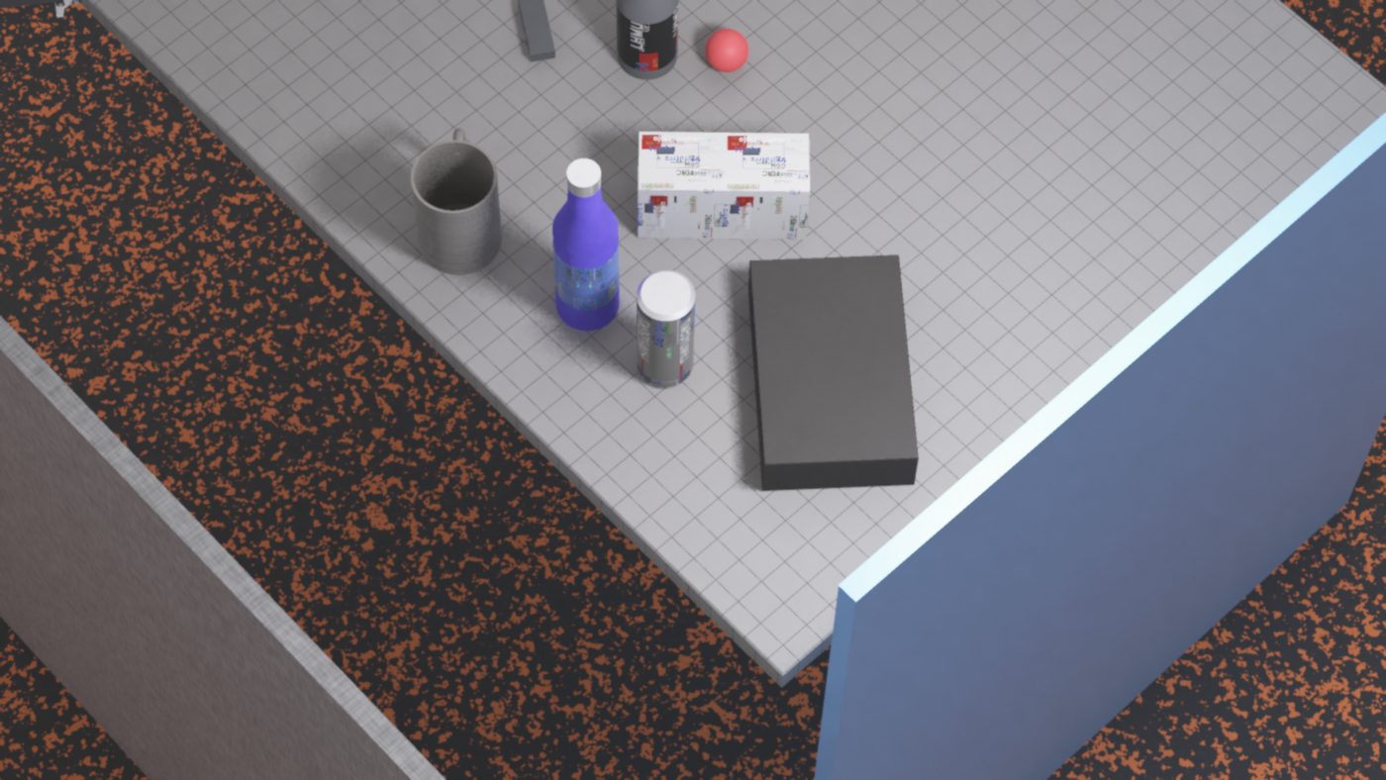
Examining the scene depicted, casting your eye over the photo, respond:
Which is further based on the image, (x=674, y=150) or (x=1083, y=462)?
(x=674, y=150)

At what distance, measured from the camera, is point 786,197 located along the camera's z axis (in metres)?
3.062

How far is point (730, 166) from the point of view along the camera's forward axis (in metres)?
3.063

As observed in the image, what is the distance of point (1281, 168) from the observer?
3175 millimetres

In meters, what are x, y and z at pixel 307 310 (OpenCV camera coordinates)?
(-0.465, -0.096, 3.945)

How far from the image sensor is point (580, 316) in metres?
3.055

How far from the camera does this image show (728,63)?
10.468ft

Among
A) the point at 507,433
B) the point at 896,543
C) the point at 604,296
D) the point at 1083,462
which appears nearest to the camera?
the point at 896,543

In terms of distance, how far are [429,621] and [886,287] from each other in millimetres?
930

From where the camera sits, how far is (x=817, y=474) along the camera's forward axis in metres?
2.976

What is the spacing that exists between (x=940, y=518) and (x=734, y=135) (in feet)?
1.862

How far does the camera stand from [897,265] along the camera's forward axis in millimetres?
3055

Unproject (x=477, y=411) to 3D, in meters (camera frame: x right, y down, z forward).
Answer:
(-0.256, 0.025, 3.882)

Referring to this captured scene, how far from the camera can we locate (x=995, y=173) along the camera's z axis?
3168mm

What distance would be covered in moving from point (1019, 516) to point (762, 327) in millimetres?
347

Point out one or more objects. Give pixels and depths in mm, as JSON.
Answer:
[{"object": "box", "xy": [832, 373], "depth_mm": 2999}]

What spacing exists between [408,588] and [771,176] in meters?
0.923

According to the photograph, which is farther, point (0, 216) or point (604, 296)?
point (0, 216)
